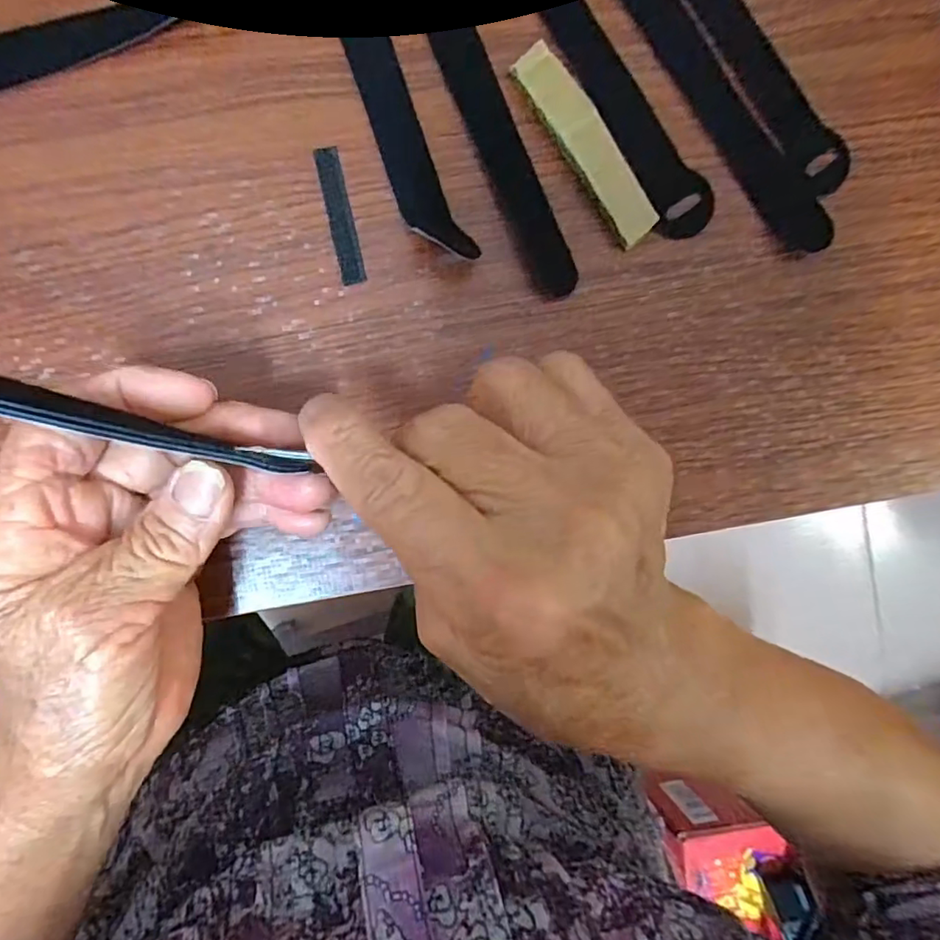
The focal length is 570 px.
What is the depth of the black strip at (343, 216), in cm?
22.9
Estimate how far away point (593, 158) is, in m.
0.228
